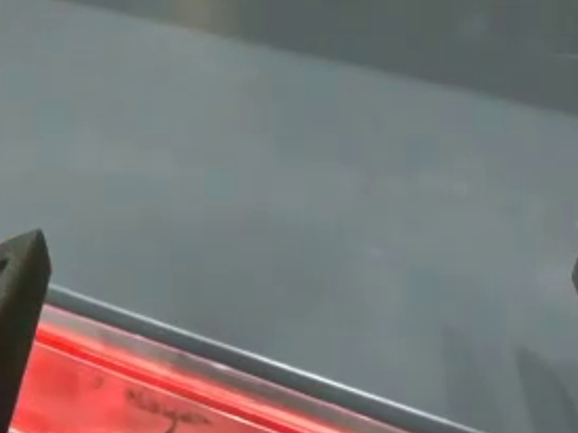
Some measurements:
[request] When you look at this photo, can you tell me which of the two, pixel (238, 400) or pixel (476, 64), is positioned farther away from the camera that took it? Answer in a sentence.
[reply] Pixel (476, 64) is the more distant one.
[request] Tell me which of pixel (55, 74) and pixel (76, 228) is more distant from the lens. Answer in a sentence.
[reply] That would be pixel (55, 74).
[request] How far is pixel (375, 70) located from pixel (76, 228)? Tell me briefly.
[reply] 132 millimeters
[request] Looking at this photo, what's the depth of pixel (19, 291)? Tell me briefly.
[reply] 107 millimeters or so.
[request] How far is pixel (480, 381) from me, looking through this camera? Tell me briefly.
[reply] Maybe 180 millimeters.
